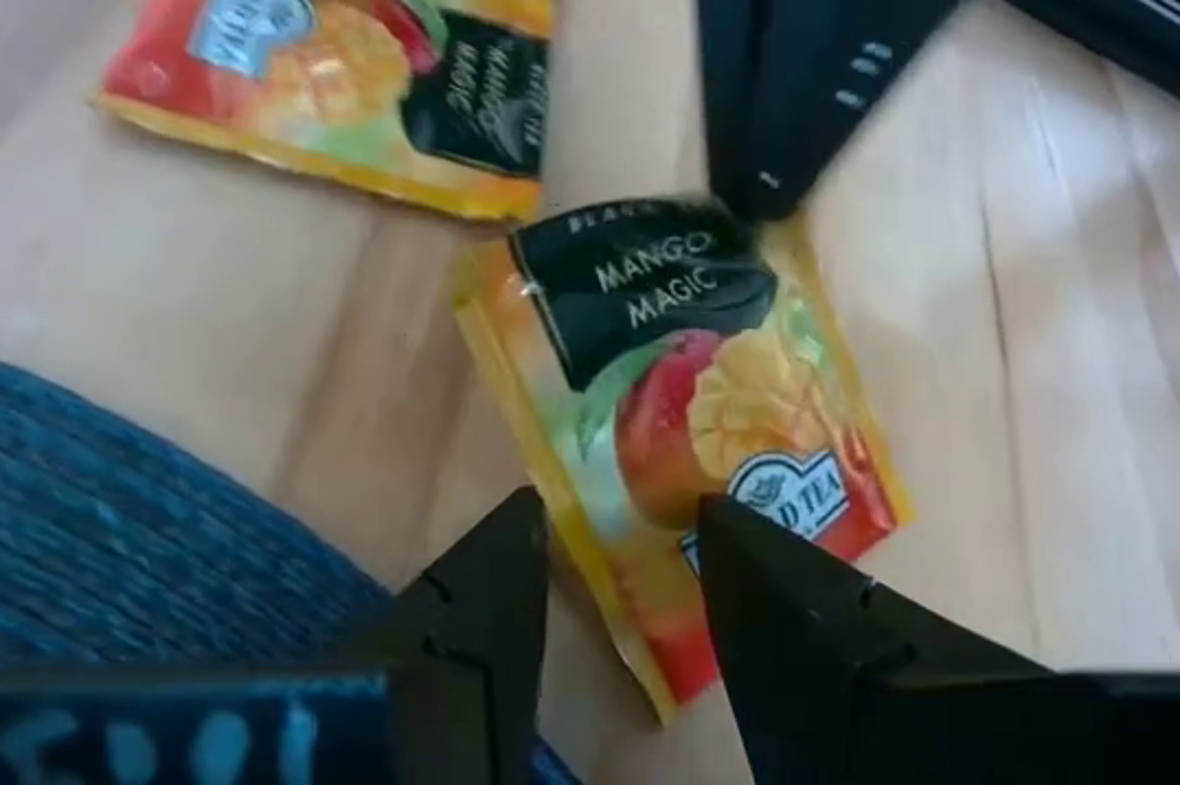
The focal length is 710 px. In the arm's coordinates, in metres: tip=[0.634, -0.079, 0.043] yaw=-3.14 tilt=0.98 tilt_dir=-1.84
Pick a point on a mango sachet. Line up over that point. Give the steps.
Mango sachet: pixel (681, 424)
Where the gripper would land: (631, 521)
Offset right in the image ~ 0.003 m
Offset up in the image ~ 0.011 m
Image right, in the arm's axes = (cos(yaw), sin(yaw)) = (cos(-3.14), sin(-3.14)) = (-1.000, -0.002)
Image up, in the arm's axes = (-sin(yaw), cos(yaw)) = (0.002, -1.000)
Move = offset right * image right + offset up * image up = 0.003 * (-1.000, -0.002) + 0.011 * (0.002, -1.000) = (-0.003, -0.011) m
Target = tip + move = (0.634, -0.079) + (-0.003, -0.011) = (0.631, -0.090) m
Distance to move = sqrt((-0.003)**2 + (-0.011)**2) = 0.011 m
Lined up before the move (within 0.02 m)? 0.011 < 0.02, so yes
